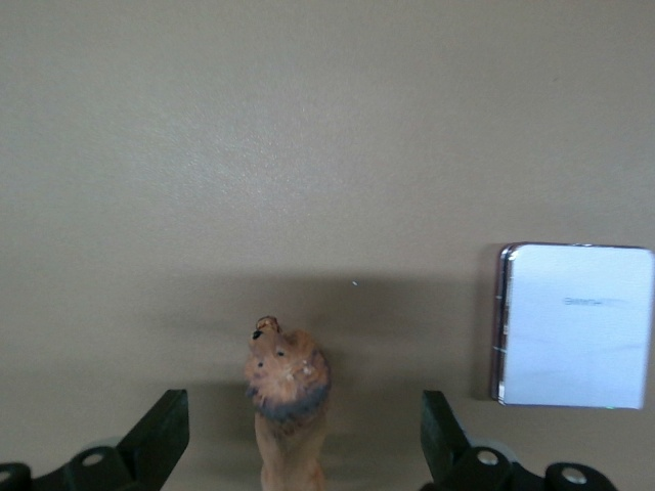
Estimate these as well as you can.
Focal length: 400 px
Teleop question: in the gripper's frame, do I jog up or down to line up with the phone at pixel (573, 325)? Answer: up
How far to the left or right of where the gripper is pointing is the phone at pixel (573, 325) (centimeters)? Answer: 13.4 cm to the right
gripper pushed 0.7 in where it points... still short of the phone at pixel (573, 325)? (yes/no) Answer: yes
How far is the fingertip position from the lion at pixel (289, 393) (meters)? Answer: ~0.020 m
